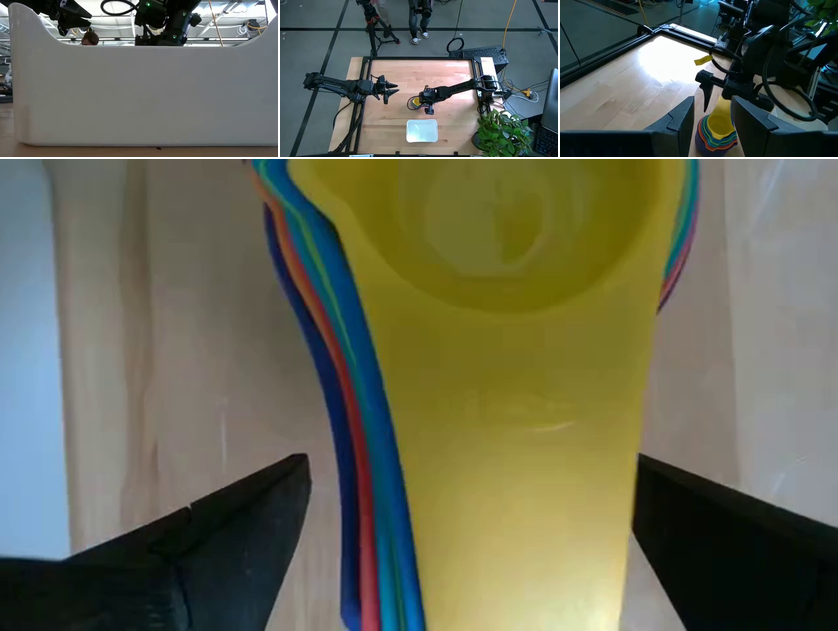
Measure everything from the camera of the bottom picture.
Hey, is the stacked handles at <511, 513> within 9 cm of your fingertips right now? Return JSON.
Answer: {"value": true}
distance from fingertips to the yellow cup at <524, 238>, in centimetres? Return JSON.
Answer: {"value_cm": 5.9}
